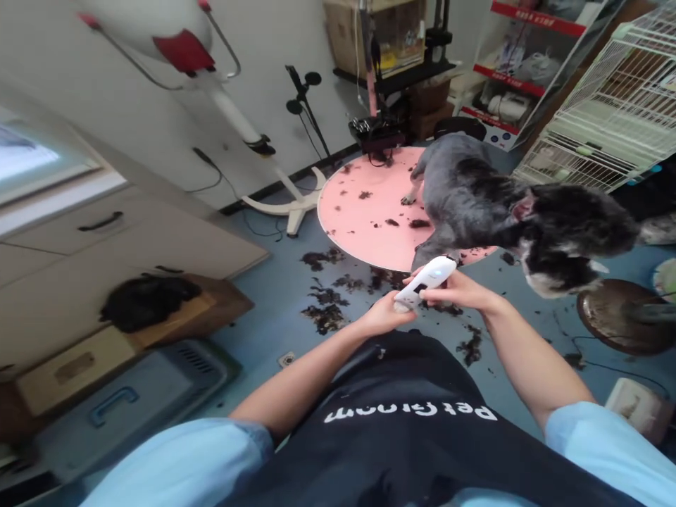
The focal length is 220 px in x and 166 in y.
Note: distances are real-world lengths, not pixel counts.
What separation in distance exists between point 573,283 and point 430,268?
0.600ft

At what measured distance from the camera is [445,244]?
361 mm

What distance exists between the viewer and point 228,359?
156.7 centimetres

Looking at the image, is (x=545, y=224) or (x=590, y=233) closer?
(x=590, y=233)

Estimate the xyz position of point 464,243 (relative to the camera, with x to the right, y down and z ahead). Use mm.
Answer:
(211, -22, 337)

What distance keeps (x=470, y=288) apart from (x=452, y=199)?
206 mm

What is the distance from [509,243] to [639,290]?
188.9cm

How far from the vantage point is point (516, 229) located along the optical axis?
0.815ft

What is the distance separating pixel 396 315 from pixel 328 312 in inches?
46.47

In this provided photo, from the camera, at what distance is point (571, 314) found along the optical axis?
1047 millimetres

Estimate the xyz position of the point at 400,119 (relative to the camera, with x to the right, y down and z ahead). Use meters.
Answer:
(0.428, -1.228, 1.495)

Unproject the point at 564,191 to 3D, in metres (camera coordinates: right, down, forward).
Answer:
(0.258, -0.097, 0.198)

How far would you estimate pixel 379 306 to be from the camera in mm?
407

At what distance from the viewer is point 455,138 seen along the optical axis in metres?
0.444

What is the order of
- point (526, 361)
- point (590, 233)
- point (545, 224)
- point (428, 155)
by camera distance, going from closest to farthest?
point (590, 233), point (545, 224), point (526, 361), point (428, 155)

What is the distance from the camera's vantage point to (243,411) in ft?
1.084

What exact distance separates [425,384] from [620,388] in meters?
1.620

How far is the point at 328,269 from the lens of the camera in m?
1.620

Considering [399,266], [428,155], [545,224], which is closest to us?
[545,224]

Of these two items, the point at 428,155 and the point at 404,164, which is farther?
the point at 404,164

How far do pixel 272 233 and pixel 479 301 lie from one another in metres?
1.790

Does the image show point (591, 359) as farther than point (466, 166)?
Yes

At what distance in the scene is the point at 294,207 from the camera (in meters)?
1.674
